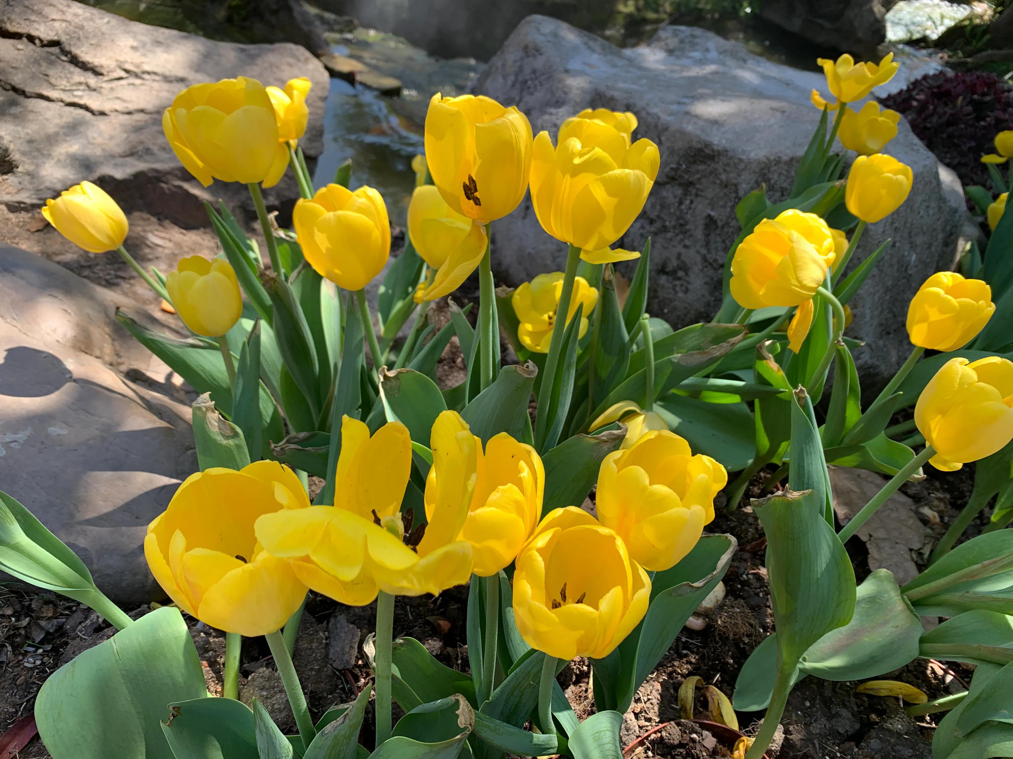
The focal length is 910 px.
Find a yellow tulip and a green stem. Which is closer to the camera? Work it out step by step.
Yellow tulip: at (379, 532), depth ≈ 34.2 cm
Green stem: at (555, 343), depth ≈ 59.6 cm
Depths: 34.2 < 59.6
Closer: yellow tulip
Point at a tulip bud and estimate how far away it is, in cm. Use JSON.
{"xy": [478, 155], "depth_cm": 47.0}
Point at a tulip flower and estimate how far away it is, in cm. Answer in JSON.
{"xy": [227, 549], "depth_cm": 41.0}
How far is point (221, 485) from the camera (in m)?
0.398
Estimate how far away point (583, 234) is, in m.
0.486
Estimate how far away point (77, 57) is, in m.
1.431
